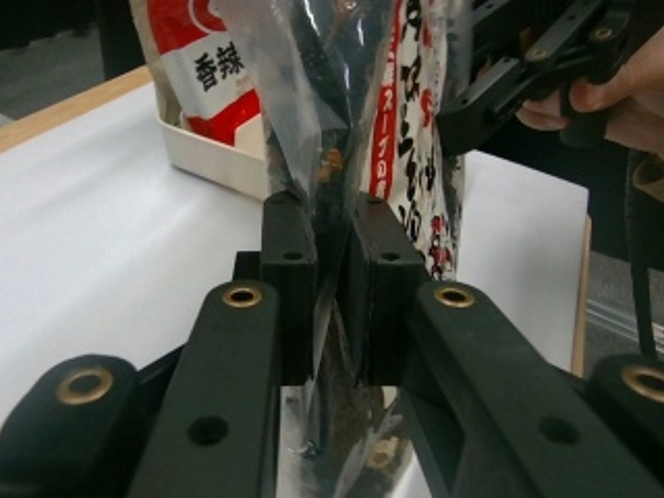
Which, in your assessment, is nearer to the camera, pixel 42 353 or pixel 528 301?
pixel 42 353

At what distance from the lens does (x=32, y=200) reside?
0.357 meters

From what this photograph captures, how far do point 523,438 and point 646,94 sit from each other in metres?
0.256

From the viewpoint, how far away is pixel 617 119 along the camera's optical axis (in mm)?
267

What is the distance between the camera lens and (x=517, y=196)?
0.464m

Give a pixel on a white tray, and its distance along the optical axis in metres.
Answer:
[216, 164], 0.381 metres

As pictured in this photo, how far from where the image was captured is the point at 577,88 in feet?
0.727

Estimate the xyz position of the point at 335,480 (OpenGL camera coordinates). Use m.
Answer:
(0.001, -0.054, -0.105)

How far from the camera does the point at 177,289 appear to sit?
31.3 centimetres

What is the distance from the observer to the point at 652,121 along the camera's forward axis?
262 millimetres

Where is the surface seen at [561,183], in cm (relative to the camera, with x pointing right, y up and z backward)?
(23.9, 6.9, -49.3)

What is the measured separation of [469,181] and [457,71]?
0.286m

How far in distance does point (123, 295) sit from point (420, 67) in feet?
0.821

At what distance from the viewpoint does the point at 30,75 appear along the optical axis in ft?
6.264

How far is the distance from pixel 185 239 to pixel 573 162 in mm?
444

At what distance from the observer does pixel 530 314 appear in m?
0.349

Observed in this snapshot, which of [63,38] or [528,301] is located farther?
[63,38]

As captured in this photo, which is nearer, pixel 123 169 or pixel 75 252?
pixel 75 252
